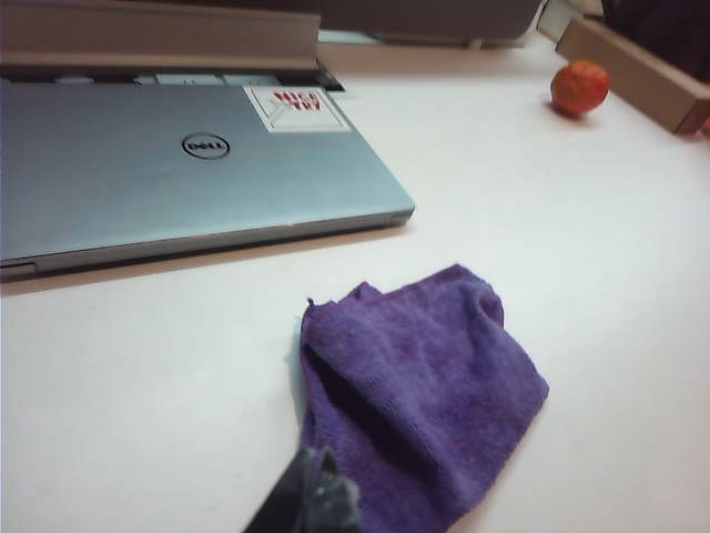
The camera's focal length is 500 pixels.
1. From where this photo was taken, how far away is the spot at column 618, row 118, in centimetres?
79 cm or so.
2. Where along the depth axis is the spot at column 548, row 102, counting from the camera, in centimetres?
Somewhere near 77 cm.
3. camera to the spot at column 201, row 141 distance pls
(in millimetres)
Close to 449 mm.
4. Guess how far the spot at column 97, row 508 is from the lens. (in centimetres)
The spot at column 97, row 508 sits about 25 cm away.
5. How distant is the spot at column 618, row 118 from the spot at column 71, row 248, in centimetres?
Estimated: 78 cm.
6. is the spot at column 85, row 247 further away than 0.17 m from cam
yes
